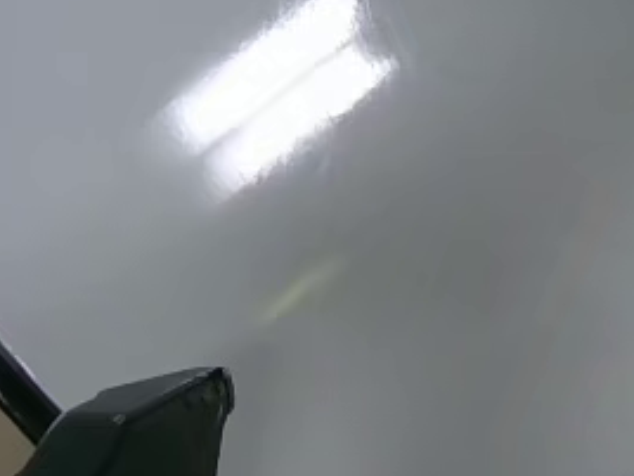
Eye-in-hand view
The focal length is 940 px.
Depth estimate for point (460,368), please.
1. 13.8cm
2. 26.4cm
1
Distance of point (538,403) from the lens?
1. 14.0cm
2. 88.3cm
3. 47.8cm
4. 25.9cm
1
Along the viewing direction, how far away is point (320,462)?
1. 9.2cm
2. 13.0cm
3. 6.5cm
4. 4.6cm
2
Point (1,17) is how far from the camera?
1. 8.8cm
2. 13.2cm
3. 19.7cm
2
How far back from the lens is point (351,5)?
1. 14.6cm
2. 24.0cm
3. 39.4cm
1
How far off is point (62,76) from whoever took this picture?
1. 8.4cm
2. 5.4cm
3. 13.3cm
3
